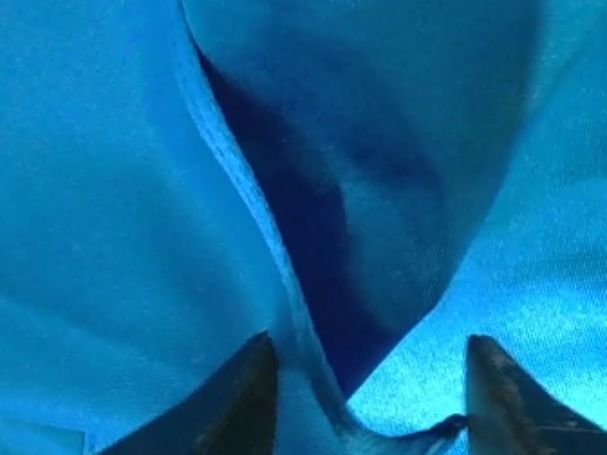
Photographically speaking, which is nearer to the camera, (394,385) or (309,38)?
(309,38)

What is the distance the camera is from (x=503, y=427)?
9.6 centimetres

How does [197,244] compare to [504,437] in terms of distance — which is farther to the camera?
[197,244]

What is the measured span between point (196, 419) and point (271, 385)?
3.0cm

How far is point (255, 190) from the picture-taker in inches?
5.74

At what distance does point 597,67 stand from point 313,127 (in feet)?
0.174

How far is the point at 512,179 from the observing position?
149mm

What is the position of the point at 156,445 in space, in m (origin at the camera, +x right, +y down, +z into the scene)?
(-0.017, 0.026, 0.094)

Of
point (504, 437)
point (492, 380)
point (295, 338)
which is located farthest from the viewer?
point (295, 338)

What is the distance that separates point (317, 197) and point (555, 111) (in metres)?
0.048

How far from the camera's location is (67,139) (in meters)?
0.167

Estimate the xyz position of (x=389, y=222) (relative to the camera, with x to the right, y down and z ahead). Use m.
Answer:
(0.017, -0.001, 0.155)

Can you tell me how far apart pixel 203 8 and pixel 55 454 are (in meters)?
0.127

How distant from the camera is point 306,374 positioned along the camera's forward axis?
14.2 cm

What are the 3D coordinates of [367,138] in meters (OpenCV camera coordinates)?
(0.013, -0.017, 0.150)

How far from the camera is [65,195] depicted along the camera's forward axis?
171 mm

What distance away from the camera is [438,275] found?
15.9 cm

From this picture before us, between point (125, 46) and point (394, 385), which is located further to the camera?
point (394, 385)

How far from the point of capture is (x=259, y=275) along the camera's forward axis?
15.5cm

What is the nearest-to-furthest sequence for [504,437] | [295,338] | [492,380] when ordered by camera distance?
1. [504,437]
2. [492,380]
3. [295,338]

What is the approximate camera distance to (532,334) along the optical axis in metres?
0.164

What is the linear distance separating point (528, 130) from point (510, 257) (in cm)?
2.7

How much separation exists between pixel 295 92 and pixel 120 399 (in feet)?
0.258
